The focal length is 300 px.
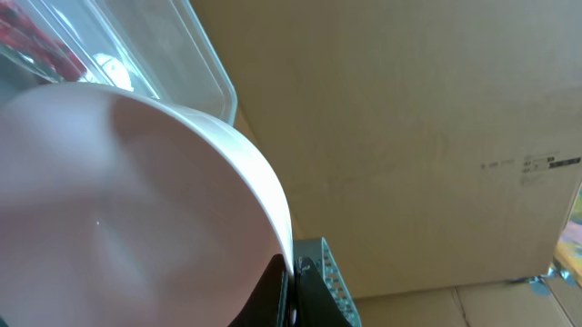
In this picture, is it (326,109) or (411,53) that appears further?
(326,109)

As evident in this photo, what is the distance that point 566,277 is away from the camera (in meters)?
1.014

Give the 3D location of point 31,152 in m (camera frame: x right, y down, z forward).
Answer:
(-0.096, -0.005, 0.108)

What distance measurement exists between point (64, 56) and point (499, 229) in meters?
1.072

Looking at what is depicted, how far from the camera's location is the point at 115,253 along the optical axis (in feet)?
0.451

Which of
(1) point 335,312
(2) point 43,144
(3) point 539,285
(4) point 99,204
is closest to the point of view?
(1) point 335,312

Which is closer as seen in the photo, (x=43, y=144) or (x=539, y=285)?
(x=43, y=144)

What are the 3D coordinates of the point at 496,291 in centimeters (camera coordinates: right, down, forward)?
(75.1, 46.6, 107.6)

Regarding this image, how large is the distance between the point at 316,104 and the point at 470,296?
97.6cm

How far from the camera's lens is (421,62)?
59.9cm

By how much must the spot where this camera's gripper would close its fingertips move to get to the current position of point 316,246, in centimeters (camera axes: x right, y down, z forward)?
(6.1, 16.5, 61.9)

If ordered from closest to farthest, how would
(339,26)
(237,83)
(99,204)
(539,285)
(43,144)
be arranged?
1. (43,144)
2. (99,204)
3. (339,26)
4. (237,83)
5. (539,285)

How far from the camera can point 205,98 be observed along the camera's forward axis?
389 millimetres

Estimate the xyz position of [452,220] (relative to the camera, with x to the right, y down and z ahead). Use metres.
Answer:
(0.476, 0.165, 0.872)

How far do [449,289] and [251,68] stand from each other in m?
1.097

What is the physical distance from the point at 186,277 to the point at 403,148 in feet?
2.227

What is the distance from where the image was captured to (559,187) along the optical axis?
2.523 feet

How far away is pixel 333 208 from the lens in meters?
0.877

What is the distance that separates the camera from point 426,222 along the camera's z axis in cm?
88.5

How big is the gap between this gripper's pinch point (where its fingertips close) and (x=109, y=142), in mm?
91

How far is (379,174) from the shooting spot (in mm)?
787

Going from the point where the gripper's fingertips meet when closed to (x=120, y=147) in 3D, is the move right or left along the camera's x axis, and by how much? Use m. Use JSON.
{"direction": "left", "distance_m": 0.072}

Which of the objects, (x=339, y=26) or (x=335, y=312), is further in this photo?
(x=339, y=26)

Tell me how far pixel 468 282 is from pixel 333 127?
826 millimetres

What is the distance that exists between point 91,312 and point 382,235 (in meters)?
0.909

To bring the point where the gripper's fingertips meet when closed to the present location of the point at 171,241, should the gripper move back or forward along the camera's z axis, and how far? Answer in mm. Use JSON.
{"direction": "forward", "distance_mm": 48}

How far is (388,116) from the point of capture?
681 mm
